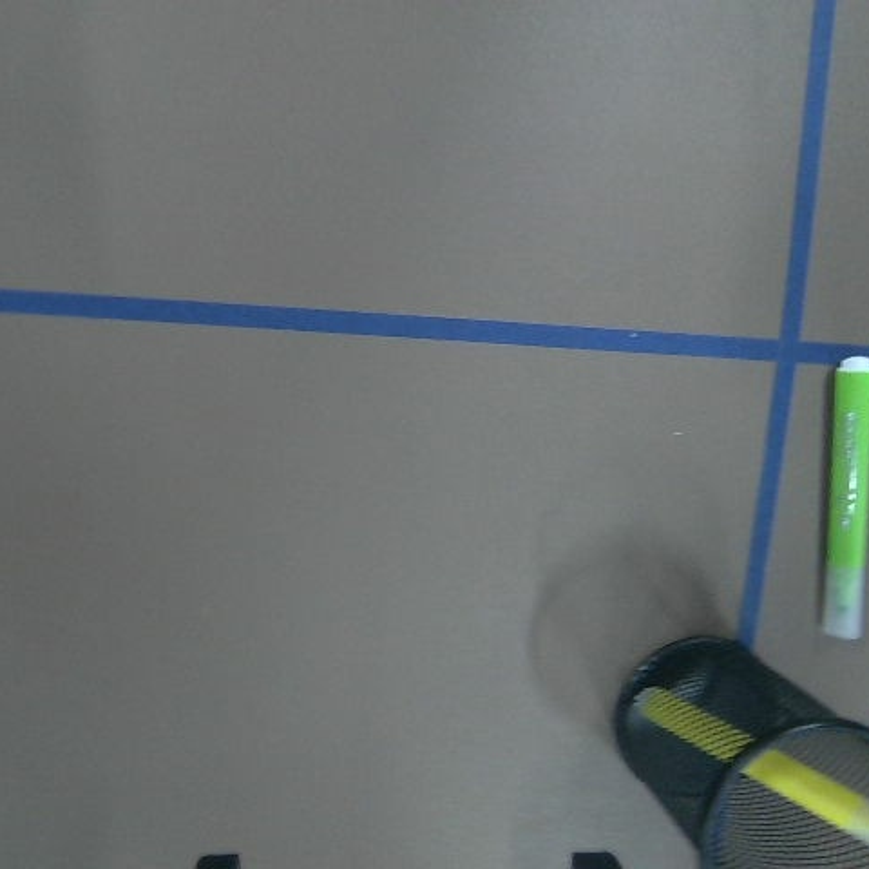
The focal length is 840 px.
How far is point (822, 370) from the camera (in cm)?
39.5
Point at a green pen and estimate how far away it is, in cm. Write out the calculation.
Position in the image: (853, 429)
Edge pixels: (842, 638), (856, 357)
Span in pixels = sqrt((856 - 842)^2 + (638 - 357)^2) = 281 px
Physical span: about 13.4 cm
Distance from the camera = focal length * physical span / span in pixels = 840 * 13.4 / 281 = 40.1 cm
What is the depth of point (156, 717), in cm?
39.2
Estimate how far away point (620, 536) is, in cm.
39.7
